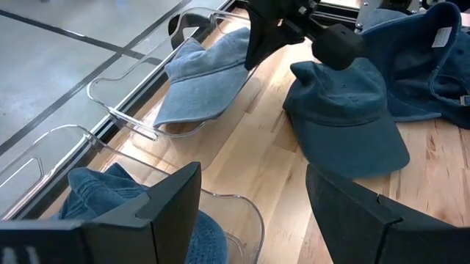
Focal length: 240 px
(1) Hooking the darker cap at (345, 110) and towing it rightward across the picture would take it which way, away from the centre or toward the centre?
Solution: away from the centre
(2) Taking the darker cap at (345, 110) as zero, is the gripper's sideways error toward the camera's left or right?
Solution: left
